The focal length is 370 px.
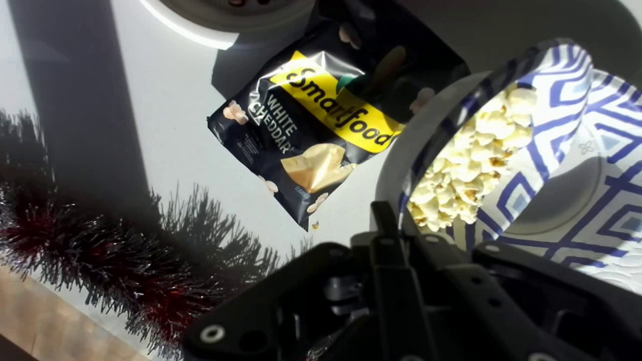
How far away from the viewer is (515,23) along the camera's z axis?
26.0cm

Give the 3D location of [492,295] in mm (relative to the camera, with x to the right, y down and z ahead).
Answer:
(42, 28, 92)

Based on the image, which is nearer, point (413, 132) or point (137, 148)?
point (413, 132)

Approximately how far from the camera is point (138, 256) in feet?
1.20

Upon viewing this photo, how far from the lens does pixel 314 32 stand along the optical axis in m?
0.24

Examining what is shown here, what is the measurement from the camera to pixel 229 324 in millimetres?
89

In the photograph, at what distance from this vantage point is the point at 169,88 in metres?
0.33

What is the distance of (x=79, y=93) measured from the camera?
1.167 feet

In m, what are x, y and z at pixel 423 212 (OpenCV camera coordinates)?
(0.055, 0.016, 0.203)

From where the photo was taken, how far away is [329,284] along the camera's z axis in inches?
4.48

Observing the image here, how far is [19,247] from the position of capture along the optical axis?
0.36 metres

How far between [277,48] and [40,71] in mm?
248

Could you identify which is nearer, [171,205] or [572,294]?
[572,294]

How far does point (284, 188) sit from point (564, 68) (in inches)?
7.29

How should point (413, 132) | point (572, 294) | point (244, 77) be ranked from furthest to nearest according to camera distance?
point (244, 77) → point (413, 132) → point (572, 294)

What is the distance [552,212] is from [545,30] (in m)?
0.13

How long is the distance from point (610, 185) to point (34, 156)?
52.0 cm

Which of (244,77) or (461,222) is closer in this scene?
(461,222)

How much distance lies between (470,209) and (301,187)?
0.12 meters

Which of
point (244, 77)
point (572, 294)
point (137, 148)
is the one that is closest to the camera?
point (572, 294)

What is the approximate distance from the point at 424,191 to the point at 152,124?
0.27 meters

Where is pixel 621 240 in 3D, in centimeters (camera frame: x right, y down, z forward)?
(19.6, 3.8, 24.3)

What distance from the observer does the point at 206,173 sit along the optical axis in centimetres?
34.5
